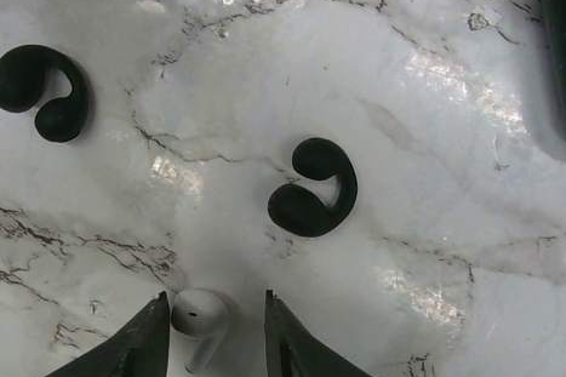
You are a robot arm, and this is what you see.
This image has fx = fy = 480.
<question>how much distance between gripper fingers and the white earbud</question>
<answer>0.006m.</answer>
